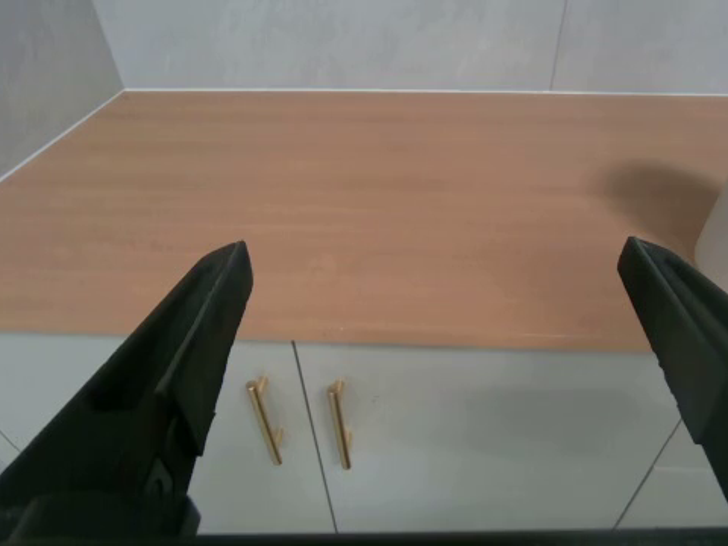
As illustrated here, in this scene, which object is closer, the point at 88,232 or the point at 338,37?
the point at 88,232

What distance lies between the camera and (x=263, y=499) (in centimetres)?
74.5

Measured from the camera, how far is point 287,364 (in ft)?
1.526

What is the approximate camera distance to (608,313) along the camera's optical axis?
419mm

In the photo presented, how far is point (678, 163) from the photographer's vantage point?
61.2 centimetres

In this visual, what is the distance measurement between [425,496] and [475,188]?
43.1cm

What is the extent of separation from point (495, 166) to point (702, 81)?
1.535ft

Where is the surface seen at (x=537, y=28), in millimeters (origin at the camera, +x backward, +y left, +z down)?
(-771, -278, -393)

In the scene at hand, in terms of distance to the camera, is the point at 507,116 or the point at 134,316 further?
the point at 507,116

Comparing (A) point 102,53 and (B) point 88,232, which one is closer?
(B) point 88,232

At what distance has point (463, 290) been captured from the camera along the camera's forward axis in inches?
17.94

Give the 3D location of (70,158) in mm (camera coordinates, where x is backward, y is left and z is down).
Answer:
(-715, 407, -159)

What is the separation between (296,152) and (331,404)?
35.9cm

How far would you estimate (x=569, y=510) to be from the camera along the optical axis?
69.1cm

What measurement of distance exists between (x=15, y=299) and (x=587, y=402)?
56.1 cm

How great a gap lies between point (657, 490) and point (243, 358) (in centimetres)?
56.3

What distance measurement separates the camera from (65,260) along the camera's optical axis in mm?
534

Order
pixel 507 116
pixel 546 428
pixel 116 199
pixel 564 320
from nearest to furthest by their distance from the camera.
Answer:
pixel 564 320 < pixel 546 428 < pixel 116 199 < pixel 507 116

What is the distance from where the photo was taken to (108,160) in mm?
704

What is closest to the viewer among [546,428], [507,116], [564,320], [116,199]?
[564,320]

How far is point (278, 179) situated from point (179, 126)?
250 millimetres

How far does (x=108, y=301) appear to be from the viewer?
48.0cm

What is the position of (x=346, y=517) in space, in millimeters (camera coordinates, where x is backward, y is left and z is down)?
(-783, 27, 391)
